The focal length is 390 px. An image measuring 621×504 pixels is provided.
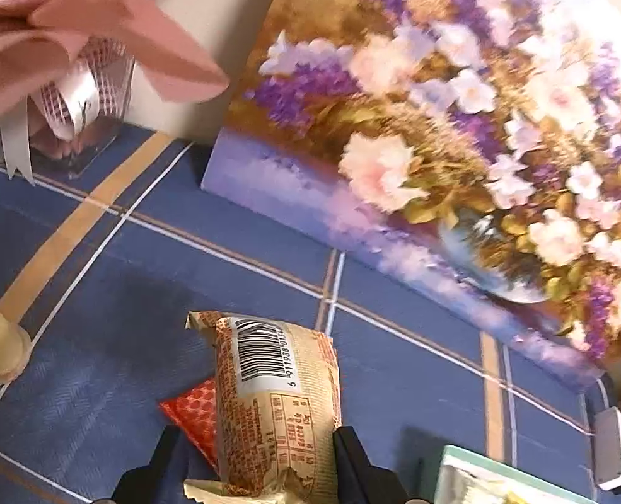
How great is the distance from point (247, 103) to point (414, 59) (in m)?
0.154

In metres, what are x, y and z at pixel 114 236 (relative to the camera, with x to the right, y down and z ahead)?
(-0.163, -0.019, 0.297)

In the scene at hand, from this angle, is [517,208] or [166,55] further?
[517,208]

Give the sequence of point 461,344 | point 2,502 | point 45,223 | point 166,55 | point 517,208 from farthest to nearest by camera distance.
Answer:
point 461,344 > point 517,208 > point 45,223 > point 166,55 > point 2,502

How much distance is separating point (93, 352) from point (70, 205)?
0.155 meters

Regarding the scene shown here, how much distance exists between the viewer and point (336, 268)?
1.255ft

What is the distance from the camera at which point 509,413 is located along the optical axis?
35.8cm

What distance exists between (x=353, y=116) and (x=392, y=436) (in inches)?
10.73

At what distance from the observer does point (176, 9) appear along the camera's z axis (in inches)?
13.30

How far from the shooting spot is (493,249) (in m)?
0.378

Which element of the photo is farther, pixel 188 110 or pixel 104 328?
pixel 188 110

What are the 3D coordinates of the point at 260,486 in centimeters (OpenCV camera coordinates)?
(-1.4, 7.0, 10.0)

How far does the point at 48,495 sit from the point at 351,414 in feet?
0.729

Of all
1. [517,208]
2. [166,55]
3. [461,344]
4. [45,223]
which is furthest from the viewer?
[461,344]

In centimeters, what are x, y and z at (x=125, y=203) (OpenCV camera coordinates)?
(-16.7, -5.1, 32.8)

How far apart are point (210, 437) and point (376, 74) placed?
1.026 ft

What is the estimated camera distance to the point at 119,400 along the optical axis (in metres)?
0.210

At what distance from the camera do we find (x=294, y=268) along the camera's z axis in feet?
1.169

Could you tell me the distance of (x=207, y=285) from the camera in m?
0.303

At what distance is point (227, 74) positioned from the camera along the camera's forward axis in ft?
1.255

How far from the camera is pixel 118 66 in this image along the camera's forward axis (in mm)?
259

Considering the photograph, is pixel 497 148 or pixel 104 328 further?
pixel 497 148

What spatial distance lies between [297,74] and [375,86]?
67 millimetres
